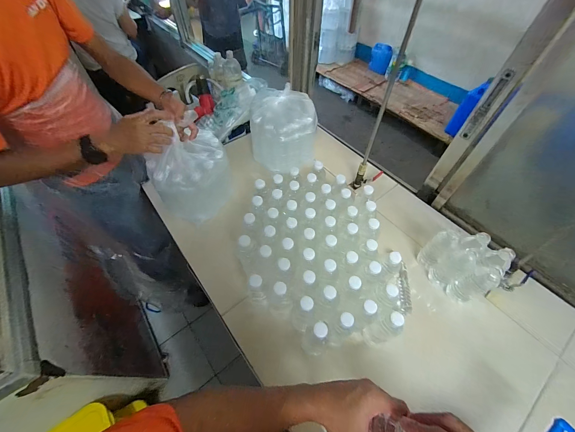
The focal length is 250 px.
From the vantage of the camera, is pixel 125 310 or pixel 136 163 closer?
pixel 136 163

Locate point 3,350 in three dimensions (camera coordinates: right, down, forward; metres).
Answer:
(-0.637, 0.303, 0.554)

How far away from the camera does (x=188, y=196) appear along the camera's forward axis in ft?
2.440

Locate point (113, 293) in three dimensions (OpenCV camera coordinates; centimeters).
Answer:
(-85.9, 38.3, 121.5)

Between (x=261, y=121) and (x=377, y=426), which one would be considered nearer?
(x=377, y=426)

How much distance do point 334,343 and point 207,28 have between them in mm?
2650

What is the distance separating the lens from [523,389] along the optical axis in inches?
23.01

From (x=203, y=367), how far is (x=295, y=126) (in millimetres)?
1372

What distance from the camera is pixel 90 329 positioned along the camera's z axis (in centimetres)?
80.6

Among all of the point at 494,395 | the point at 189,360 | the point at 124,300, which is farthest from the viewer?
the point at 189,360

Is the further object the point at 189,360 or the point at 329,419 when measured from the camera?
the point at 189,360

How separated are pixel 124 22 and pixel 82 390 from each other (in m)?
2.364

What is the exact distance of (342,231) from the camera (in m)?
0.655

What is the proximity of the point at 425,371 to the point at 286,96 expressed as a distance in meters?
0.939

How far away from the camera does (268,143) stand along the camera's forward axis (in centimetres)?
93.1

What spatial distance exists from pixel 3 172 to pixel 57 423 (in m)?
0.795

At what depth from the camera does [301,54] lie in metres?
1.011

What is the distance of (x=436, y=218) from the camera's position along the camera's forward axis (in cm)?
85.0

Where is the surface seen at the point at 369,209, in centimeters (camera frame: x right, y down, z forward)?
(21.9, -1.7, 66.0)

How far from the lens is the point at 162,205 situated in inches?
30.31

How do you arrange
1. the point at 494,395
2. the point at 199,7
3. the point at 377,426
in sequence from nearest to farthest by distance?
the point at 377,426 < the point at 494,395 < the point at 199,7

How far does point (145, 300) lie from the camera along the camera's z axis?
132.3 cm

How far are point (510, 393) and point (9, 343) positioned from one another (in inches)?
45.89
